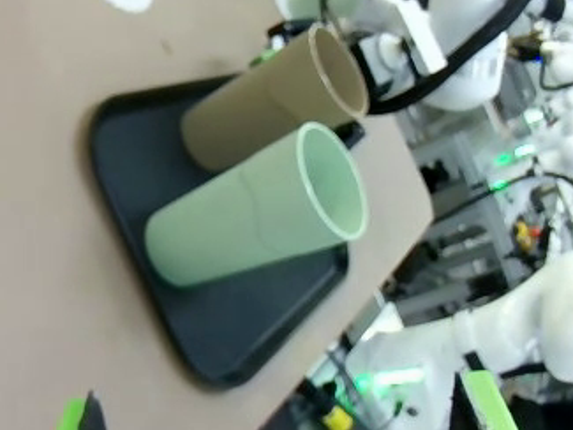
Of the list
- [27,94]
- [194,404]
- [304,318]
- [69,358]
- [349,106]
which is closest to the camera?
[69,358]

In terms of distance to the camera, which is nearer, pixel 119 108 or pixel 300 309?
pixel 119 108

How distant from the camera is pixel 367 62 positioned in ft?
2.161

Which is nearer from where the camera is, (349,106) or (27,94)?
(27,94)

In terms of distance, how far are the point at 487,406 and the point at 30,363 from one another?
0.331 m

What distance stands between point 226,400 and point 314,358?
0.149 meters

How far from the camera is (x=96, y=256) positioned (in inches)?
17.97

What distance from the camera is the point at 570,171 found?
2.221 meters

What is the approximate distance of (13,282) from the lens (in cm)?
38.9

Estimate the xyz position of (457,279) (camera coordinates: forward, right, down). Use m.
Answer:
(2.660, 0.726, 0.277)

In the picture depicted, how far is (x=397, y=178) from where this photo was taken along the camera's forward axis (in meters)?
1.023

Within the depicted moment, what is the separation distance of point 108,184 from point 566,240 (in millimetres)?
2622

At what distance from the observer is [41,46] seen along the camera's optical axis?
0.474 m

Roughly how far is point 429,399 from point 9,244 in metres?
0.772

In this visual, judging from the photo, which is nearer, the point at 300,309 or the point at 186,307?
the point at 186,307

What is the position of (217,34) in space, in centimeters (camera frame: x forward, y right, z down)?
(71.4, -7.7, -20.7)

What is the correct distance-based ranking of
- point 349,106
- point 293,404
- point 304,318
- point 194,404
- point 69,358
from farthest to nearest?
point 293,404 → point 304,318 → point 349,106 → point 194,404 → point 69,358

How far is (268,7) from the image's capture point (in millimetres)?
855

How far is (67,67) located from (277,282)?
29.2 cm

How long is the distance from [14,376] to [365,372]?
711mm

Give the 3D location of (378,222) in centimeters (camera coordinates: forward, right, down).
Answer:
(89.5, 12.9, 1.2)

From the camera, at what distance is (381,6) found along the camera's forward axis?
2.110ft

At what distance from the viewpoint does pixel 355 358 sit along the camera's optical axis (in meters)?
1.017
